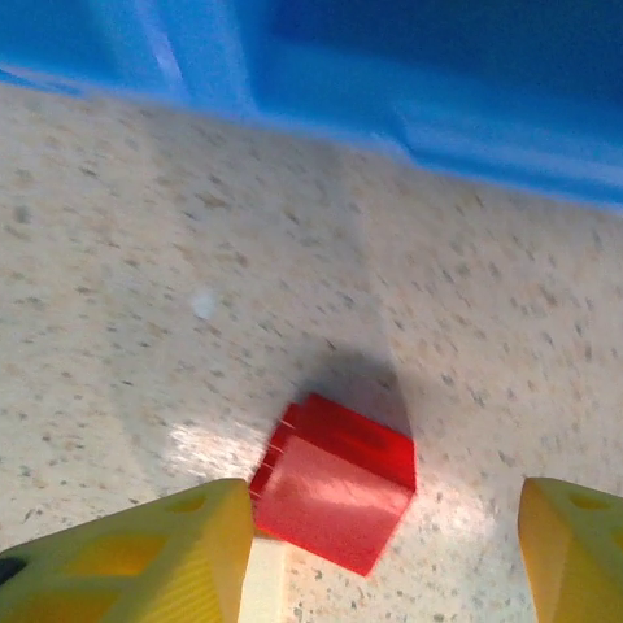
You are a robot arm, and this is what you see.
> Before grasping the blue tray at (505, 143), what lateral and vertical alignment move is needed, in centimeters?
The alignment correction needed for the blue tray at (505, 143) in the gripper frame is 2.4 cm to the right and 5.8 cm up.
> How distant is the red brick at (336, 482) from the gripper fingertips, in centimeters?
Distance from the fingertips to the red brick at (336, 482): 4.7 cm.
> Robot, how far forward along the gripper's pointing direction is the blue tray at (505, 143) from your fingertips, in centimeters?
The gripper's remaining advance to be level with the blue tray at (505, 143) is 3.9 cm.
